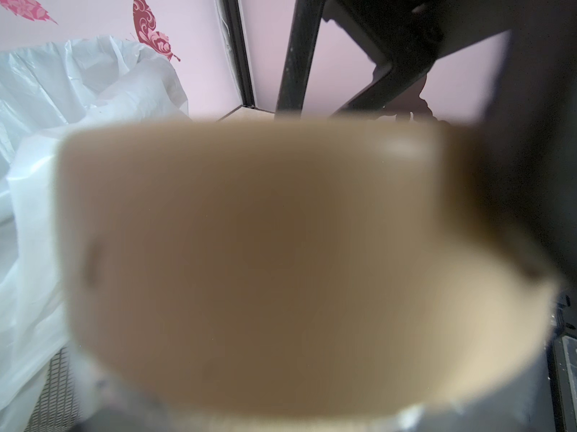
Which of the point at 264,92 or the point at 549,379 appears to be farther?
the point at 264,92

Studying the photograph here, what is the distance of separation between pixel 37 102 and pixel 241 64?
2.200 ft

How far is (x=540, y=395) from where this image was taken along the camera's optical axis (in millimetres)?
253

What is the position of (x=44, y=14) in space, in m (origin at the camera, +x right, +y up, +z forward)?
(-0.414, 0.322, 0.411)

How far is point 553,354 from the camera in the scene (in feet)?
0.90

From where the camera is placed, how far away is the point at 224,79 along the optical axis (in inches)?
30.45

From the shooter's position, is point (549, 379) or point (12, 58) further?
point (549, 379)

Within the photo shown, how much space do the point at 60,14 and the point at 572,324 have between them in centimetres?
88.6

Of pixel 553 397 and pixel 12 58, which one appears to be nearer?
pixel 12 58

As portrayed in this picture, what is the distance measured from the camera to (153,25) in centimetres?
55.6

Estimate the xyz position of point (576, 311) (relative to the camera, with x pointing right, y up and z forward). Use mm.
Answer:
(359, -112, 289)

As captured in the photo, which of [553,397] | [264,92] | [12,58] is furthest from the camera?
[264,92]

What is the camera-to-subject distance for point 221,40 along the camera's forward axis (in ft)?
2.37

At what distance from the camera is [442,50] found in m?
0.09

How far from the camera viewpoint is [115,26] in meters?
0.50

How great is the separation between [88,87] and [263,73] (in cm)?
64.7

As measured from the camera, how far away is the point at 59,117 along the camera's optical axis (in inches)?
8.95

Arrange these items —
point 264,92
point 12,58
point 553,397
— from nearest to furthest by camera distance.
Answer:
point 12,58, point 553,397, point 264,92

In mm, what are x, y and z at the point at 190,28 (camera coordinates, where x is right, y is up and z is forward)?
(-258, 468, 632)

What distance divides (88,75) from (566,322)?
571 mm

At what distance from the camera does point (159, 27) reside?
56.8cm

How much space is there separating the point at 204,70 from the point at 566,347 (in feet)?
2.95

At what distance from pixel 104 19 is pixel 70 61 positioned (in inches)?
15.79
